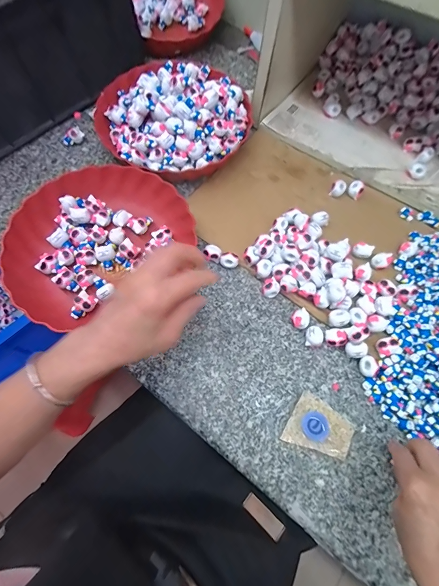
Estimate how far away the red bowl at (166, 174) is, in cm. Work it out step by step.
Edge pixels: (93, 120), (252, 120)
Physical span ≈ 25.4 cm
Span in pixels = 252 − 93 = 159 px
Focal length ≈ 300 px
Distance = focal length × physical span ÷ span in pixels = 300 × 25.4 ÷ 159 = 47.9 cm
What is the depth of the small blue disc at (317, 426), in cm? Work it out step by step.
Edge pixels: (315, 410), (315, 442)
Physical span ≈ 3.6 cm
Span in pixels = 442 − 410 = 32 px
Distance = focal length × physical span ÷ span in pixels = 300 × 3.6 ÷ 32 = 33.8 cm
